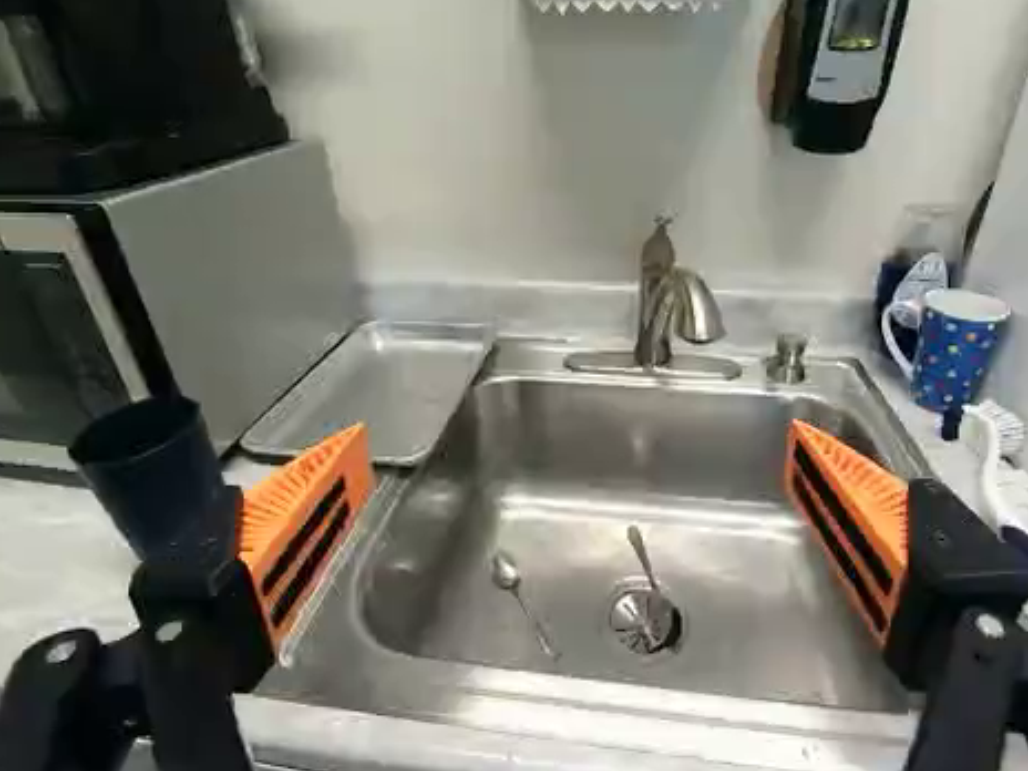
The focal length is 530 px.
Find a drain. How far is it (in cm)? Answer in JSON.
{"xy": [645, 621], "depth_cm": 64.1}
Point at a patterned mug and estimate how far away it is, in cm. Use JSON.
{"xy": [964, 322], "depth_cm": 59.1}
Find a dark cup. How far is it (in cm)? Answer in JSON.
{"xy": [147, 459], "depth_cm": 38.1}
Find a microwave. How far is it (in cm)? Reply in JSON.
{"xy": [9, 317], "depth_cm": 45.3}
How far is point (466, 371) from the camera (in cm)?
76.2
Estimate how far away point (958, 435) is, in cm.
59.9
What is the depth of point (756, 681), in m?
0.57
